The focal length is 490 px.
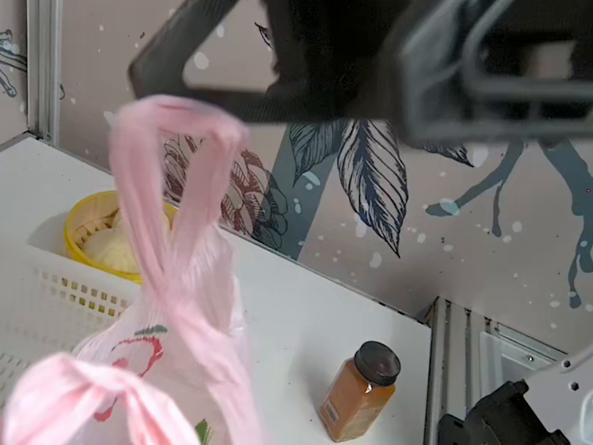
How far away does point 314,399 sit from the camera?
57.0 centimetres

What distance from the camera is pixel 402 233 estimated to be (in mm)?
781

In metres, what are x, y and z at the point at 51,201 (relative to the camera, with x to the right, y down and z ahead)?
(-0.361, -0.030, 0.673)

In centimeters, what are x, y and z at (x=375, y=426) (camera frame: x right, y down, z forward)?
(8.4, 21.6, 57.3)

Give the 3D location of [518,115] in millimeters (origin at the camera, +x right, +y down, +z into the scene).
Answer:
(36, -16, 93)

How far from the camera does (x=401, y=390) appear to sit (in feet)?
2.067

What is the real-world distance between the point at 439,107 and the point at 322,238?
0.739 meters

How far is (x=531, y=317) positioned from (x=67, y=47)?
81.8cm

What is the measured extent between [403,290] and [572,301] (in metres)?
0.217

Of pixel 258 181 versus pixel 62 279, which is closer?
pixel 62 279

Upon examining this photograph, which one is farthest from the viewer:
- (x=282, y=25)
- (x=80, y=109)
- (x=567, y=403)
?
(x=80, y=109)

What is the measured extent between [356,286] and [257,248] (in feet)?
0.628

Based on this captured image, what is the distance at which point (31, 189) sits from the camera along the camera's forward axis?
0.682 meters

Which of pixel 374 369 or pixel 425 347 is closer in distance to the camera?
pixel 374 369

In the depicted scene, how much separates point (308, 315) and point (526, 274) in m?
0.315

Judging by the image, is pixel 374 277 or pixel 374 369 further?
pixel 374 277

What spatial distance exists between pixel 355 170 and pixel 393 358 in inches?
12.43

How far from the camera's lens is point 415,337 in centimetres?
71.5

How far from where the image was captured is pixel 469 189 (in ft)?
2.390

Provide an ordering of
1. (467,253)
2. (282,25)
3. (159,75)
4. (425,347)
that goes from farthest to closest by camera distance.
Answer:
(467,253) > (425,347) > (282,25) > (159,75)

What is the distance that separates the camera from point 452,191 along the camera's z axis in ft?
2.412

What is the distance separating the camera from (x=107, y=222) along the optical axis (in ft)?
2.084

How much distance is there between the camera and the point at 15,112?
2.612ft
